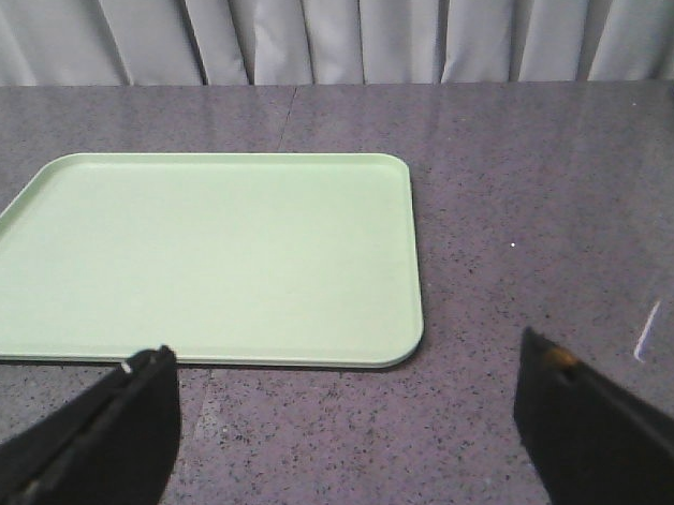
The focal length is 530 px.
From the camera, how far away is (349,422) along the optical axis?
1.087 feet

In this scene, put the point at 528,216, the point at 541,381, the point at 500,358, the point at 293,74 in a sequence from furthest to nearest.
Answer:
the point at 293,74, the point at 528,216, the point at 500,358, the point at 541,381

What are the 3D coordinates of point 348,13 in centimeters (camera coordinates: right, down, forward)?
(1.4, -29.9, 65.6)

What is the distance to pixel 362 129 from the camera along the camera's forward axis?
0.62 meters

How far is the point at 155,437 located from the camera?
0.10 metres

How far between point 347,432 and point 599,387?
0.838 feet

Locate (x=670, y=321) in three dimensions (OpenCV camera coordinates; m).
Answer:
(0.237, 0.049, 0.383)

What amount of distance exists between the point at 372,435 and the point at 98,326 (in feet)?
0.71

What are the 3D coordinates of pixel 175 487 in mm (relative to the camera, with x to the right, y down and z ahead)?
(-92, 133, 306)

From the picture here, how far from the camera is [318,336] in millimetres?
380

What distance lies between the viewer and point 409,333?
0.38 metres

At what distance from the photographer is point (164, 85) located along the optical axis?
731 mm

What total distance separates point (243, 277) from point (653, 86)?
1.903 feet

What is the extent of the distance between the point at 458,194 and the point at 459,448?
26.1 centimetres

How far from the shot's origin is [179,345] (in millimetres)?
378

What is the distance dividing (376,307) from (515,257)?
0.13 meters

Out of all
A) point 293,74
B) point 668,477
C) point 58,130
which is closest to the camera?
point 668,477

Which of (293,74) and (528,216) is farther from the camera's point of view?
(293,74)

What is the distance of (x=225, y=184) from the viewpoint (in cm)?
52.3

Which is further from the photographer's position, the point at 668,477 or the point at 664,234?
the point at 664,234

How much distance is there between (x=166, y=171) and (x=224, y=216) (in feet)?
0.35

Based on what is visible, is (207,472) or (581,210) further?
(581,210)

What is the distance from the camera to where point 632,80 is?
0.68m
